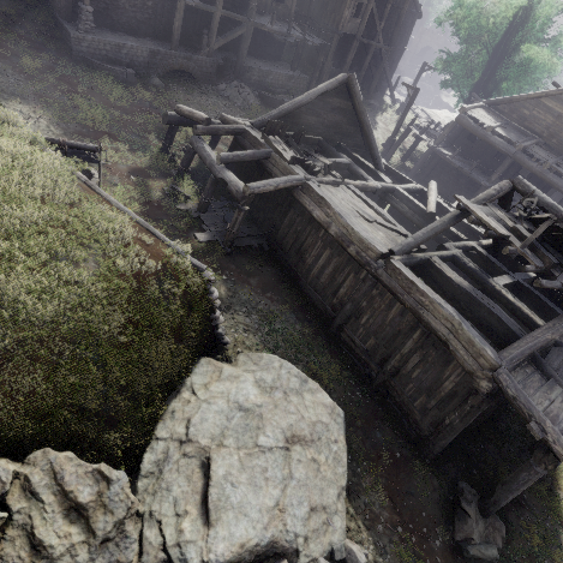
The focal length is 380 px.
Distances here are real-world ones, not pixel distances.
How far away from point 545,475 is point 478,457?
2.83 metres

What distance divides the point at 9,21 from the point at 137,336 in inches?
846

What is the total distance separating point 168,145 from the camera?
18.4 metres

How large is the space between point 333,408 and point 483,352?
14.1ft

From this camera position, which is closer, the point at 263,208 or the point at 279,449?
the point at 279,449

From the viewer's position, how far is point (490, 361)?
10.2 meters

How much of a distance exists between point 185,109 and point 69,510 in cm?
1577

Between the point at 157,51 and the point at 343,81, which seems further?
the point at 157,51

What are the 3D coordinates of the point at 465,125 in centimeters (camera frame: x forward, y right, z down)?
(2628, 1197, -1009)

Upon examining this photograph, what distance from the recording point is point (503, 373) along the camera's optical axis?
998 cm

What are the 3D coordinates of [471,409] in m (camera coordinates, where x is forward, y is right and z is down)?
(10.56, 5.22, 3.58)

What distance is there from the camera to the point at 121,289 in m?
7.87

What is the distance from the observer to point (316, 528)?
322 inches

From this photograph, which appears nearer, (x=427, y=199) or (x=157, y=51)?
(x=427, y=199)

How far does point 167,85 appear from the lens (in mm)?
23040

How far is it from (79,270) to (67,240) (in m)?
0.75

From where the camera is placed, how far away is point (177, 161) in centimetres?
1881

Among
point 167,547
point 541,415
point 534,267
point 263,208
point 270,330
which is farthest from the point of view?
point 263,208

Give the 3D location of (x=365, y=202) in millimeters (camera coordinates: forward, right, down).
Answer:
(15876, 3365, -3134)

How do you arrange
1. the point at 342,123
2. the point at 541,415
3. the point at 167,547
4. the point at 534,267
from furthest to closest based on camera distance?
the point at 342,123 > the point at 534,267 > the point at 541,415 > the point at 167,547

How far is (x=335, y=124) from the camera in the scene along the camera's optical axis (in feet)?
67.3

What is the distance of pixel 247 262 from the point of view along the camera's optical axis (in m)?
15.3

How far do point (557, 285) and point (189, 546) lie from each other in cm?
1098
